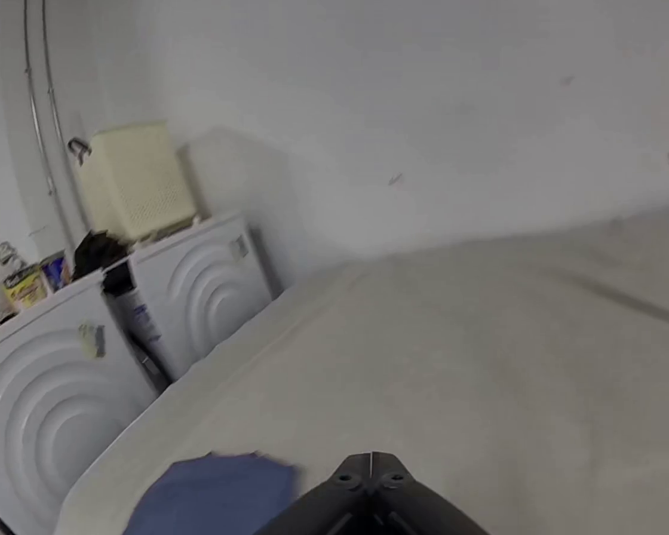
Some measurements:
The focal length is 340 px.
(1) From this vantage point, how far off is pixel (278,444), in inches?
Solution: ~17.2 inches
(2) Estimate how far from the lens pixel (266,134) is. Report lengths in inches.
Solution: ~51.2 inches
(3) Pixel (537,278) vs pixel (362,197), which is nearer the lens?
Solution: pixel (537,278)
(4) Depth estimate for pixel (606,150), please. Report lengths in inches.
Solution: ~32.1 inches
